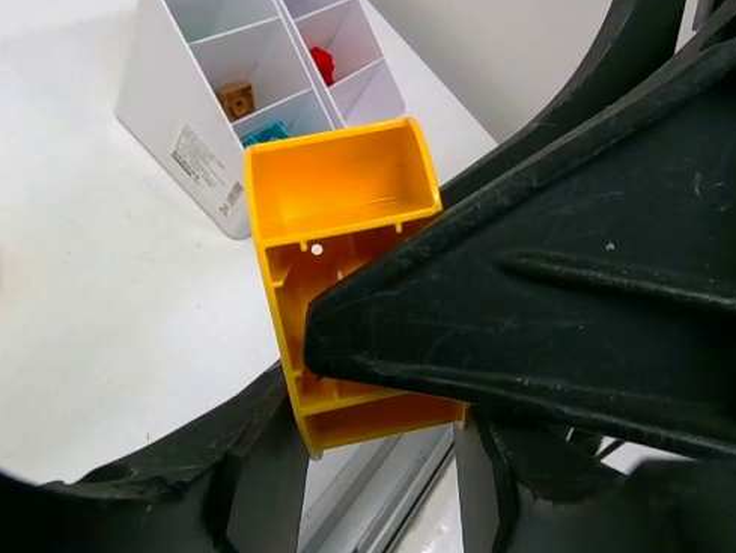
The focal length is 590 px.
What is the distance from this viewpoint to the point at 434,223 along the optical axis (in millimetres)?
94

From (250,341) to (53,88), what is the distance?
24.0 cm

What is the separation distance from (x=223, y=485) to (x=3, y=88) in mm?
471

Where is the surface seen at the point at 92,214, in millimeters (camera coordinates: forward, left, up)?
(428, 192, 43)

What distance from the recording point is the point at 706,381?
3.66 inches

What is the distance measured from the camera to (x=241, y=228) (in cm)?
46.5

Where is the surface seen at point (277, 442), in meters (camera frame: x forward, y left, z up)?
(0.089, 0.014, -0.025)

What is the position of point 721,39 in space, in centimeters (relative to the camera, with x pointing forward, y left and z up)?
(9.2, -5.6, 3.8)

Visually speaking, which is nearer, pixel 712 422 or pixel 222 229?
pixel 712 422

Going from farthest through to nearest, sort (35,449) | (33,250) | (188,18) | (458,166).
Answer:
(458,166) → (188,18) → (33,250) → (35,449)

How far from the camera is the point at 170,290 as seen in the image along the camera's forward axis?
0.429 m

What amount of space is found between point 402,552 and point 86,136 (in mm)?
383

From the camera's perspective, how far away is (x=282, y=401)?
0.348ft

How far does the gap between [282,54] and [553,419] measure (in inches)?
16.87

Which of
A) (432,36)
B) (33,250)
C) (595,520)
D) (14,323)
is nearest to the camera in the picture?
(595,520)

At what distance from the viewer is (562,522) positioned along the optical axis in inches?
1.20

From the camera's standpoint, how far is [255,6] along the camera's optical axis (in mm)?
459

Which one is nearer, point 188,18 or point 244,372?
point 244,372

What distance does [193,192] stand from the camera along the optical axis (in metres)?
0.468

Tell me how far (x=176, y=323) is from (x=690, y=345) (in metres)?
0.376

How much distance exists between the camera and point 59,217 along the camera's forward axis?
0.414 metres
